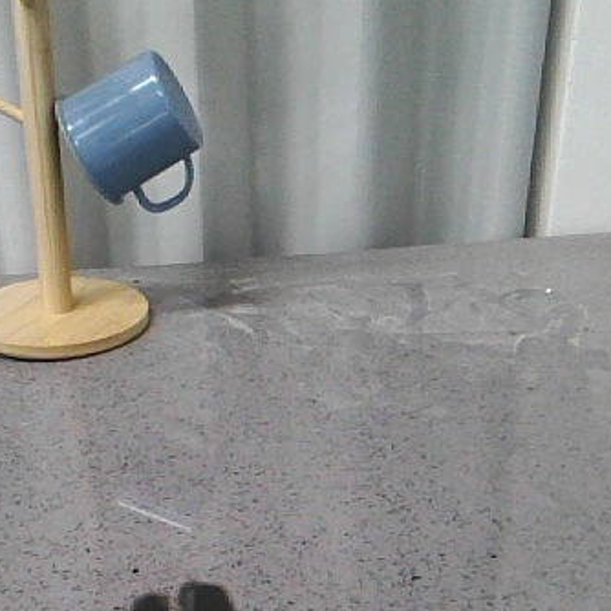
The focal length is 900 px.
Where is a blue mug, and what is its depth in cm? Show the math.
Position in the image: (132, 125)
Edge pixels: (86, 171), (192, 110)
Apparent span = sqrt((192 - 86)^2 + (171 - 110)^2) = 122 px
Physical span: about 7.8 cm
Distance from the camera = focal length * physical span / apparent span = 900 * 7.8 / 122 = 57.5 cm
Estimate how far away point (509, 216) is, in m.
0.751
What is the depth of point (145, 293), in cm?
69.1
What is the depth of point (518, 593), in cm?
35.0
